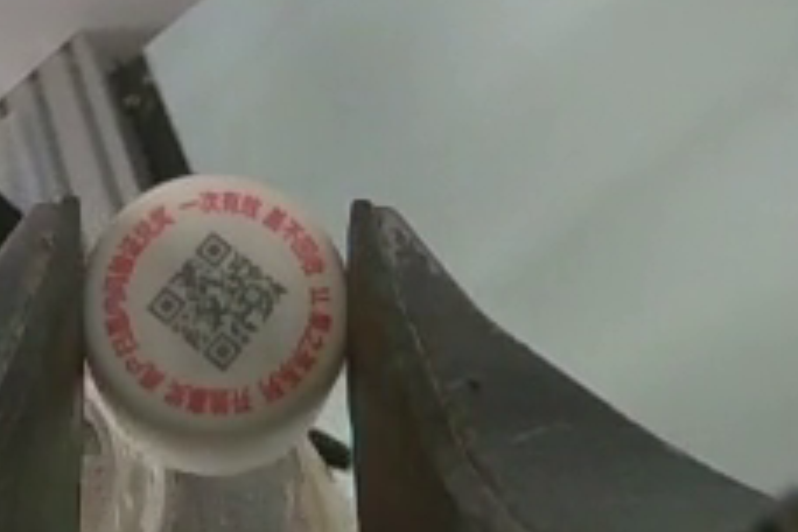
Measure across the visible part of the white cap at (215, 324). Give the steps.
True size ≈ 3.0 cm
Opposite edges: (215, 180), (215, 474)
Size in pixels = 474 − 180 = 294 px
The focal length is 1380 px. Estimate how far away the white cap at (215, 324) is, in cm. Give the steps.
Depth = focal length × true size / size in pixels = 1380 × 3.0 / 294 = 14.1 cm
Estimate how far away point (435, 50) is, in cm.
68.0
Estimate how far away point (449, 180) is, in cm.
62.7
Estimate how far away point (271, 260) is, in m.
0.141
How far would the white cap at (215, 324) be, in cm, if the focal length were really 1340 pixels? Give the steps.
Depth = focal length × true size / size in pixels = 1340 × 3.0 / 294 = 13.7 cm
